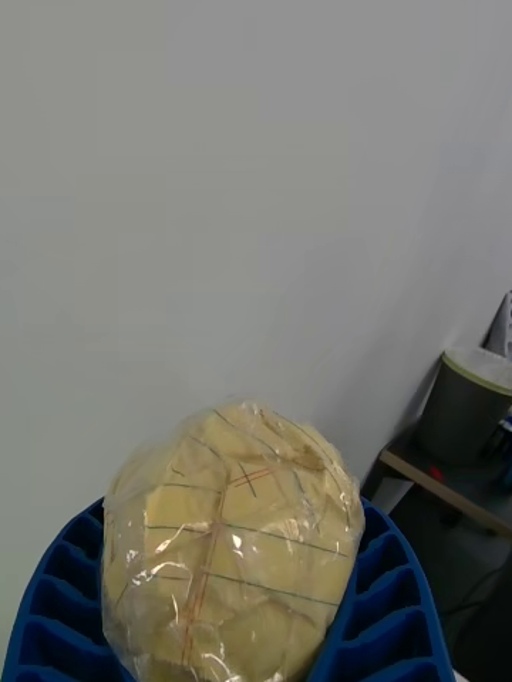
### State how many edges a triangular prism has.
Nine edges

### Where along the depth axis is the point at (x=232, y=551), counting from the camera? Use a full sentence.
The point at (x=232, y=551) has a depth from the camera of 93 mm.

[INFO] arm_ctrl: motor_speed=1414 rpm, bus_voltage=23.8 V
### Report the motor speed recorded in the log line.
The motor speed was 1414 rpm.

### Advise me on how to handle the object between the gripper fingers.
Grip gently to avoid crushing it.

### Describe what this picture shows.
A pale yellow, lined, crumpled-looking bundle covered in shiny clear wrapping sits between blue ribbed gripper fingers, with a plain wall behind and a dark container on a surface to the right.

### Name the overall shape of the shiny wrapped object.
Roughly round, like a lumpy ball

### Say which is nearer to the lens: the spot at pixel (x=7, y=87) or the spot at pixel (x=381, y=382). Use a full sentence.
Of the spot at pixel (x=7, y=87) and the spot at pixel (x=381, y=382), the lower depth value goes to the spot at pixel (x=7, y=87).

